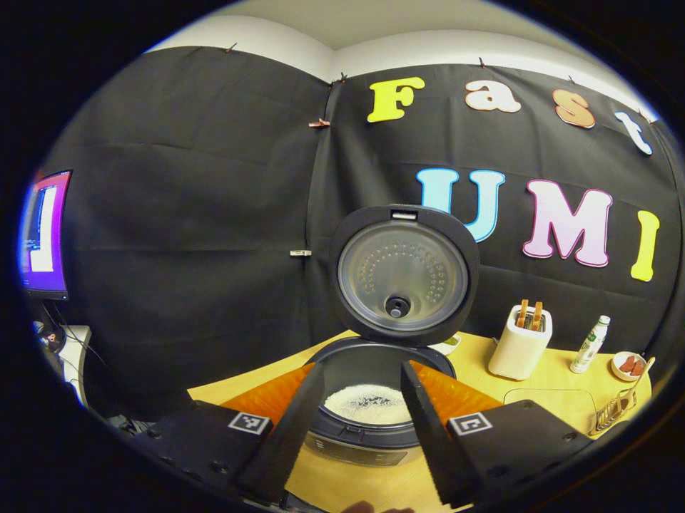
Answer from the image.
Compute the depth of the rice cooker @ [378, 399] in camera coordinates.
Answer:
Roughly 12.7 inches
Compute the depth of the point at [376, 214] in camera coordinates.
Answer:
Roughly 11.8 inches
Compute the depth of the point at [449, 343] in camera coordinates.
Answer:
Roughly 22.8 inches
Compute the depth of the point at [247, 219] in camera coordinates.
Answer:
Roughly 31.7 inches
